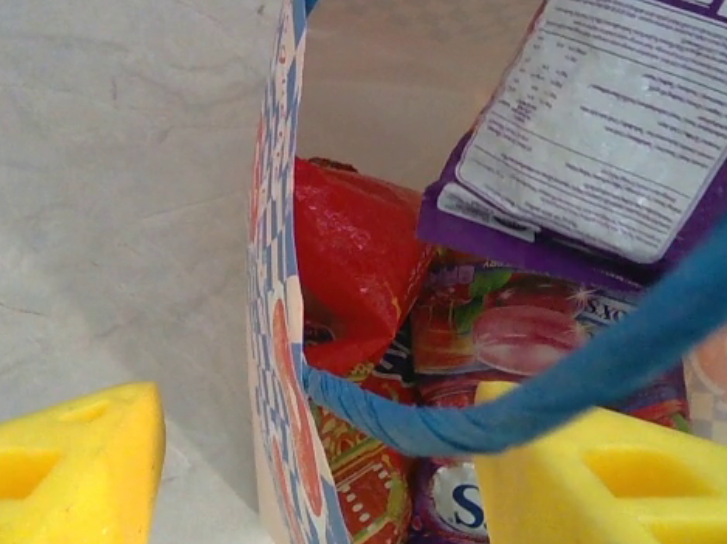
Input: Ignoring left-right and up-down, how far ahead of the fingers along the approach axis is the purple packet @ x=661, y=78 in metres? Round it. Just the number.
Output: 0.08
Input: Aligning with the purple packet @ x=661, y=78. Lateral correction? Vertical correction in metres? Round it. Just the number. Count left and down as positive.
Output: (-0.08, -0.03)
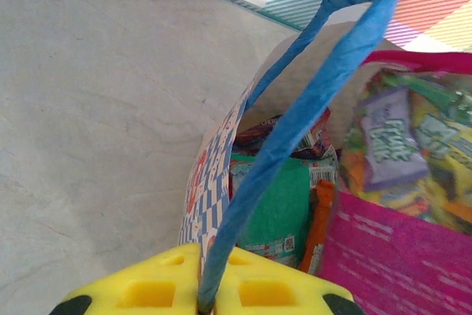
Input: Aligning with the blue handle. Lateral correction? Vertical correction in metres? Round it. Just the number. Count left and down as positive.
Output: (-0.02, -0.06)
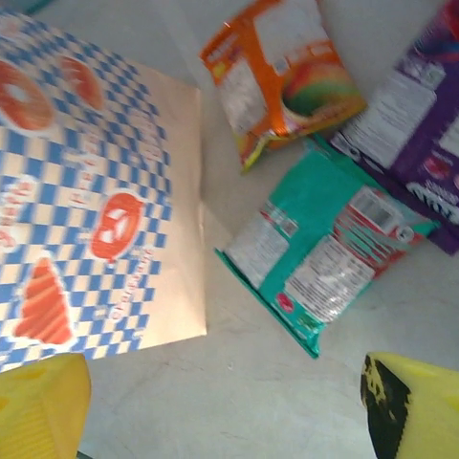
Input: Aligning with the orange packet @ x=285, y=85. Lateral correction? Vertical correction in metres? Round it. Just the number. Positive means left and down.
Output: (-0.06, -0.04)
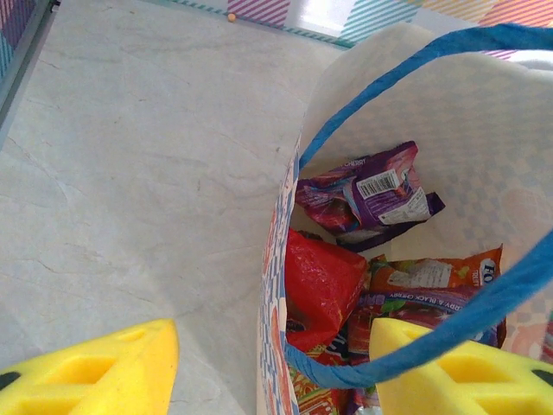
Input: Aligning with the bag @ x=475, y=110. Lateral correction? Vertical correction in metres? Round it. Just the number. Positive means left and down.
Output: (-0.13, -0.03)
